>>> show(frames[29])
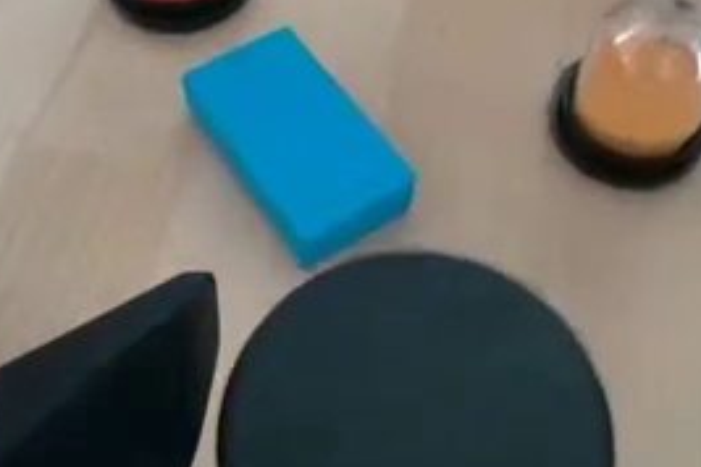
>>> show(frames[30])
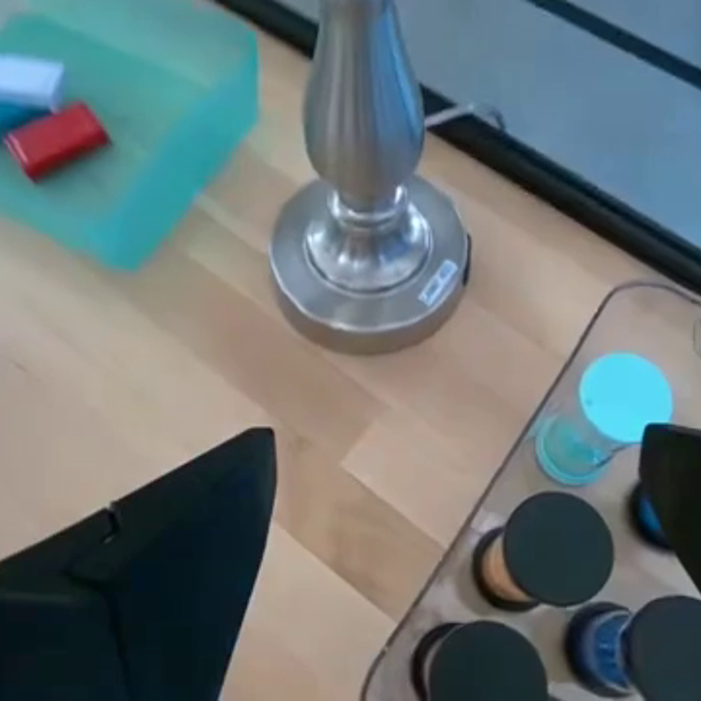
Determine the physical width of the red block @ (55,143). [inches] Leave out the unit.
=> 1.5
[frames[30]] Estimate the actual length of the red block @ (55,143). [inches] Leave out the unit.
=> 2.5
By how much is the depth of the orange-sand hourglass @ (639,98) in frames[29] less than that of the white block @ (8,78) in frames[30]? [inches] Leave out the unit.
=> 8.7
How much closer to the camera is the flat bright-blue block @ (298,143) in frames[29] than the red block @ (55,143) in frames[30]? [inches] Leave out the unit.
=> 8.9
